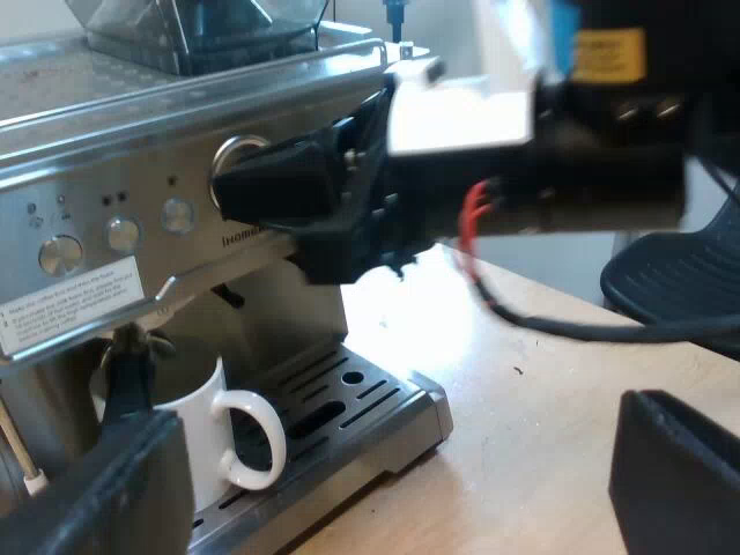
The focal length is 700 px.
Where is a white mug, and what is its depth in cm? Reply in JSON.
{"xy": [189, 387], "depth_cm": 43.5}
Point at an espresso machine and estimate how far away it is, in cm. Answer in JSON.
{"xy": [127, 112], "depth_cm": 33.6}
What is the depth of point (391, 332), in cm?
75.1
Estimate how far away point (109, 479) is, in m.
0.09
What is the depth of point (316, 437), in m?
0.53
